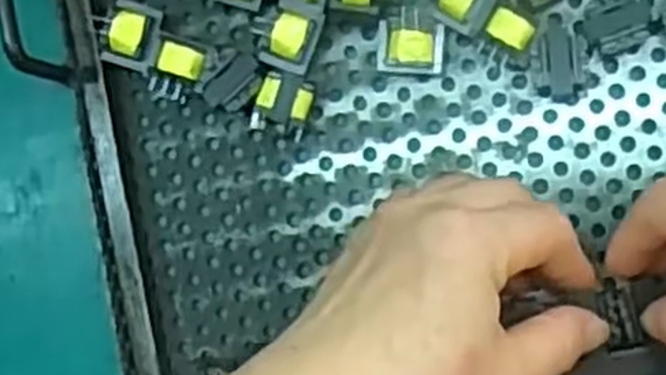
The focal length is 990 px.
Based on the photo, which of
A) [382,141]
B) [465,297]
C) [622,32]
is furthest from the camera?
[382,141]

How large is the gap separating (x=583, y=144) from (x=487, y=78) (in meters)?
0.043

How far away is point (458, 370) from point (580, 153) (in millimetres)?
115

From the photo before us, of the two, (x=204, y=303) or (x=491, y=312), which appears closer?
(x=491, y=312)

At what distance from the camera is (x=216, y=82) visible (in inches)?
14.55

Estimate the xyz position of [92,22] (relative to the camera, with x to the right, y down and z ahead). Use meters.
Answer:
(-0.091, -0.063, 0.383)

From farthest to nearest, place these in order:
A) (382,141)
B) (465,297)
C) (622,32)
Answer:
1. (382,141)
2. (622,32)
3. (465,297)

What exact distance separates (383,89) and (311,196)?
5.0 cm

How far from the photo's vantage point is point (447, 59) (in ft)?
1.218

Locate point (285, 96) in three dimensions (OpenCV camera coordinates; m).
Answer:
(-0.017, -0.033, 0.361)

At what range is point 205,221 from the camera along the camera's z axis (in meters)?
0.391

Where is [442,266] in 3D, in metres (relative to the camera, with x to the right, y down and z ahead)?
(0.032, 0.023, 0.289)

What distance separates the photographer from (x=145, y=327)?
38.1 centimetres

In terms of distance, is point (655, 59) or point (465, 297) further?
point (655, 59)

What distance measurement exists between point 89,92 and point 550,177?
0.582ft

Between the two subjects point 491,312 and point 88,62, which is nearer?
point 491,312

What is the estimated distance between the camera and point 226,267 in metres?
0.389

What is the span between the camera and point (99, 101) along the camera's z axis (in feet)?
1.259

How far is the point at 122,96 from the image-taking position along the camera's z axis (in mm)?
393

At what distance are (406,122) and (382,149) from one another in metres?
0.014

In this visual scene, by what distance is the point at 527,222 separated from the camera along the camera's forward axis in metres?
0.309

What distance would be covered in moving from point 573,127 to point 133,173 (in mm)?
171

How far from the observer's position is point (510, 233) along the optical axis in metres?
0.302
